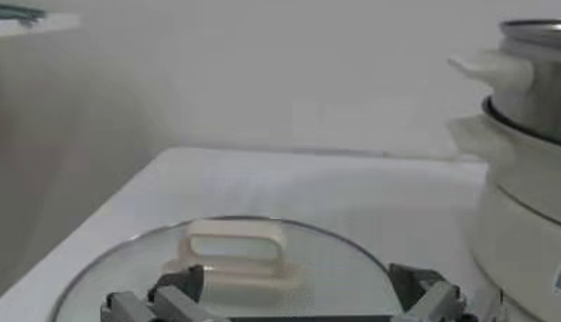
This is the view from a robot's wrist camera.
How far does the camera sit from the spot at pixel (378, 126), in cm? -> 74
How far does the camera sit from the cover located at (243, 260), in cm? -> 38
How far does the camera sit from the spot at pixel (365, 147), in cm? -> 75
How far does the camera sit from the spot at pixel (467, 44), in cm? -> 68
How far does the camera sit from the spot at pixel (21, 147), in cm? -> 85
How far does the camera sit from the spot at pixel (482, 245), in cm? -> 43
